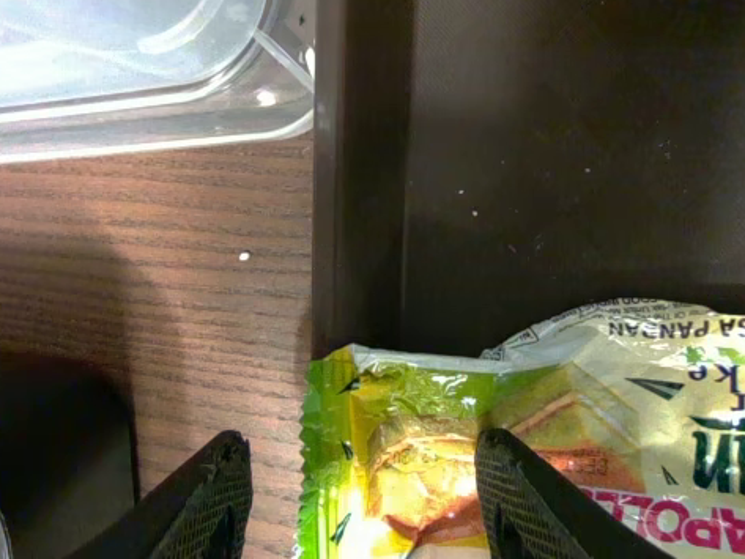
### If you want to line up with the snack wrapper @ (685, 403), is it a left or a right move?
Right.

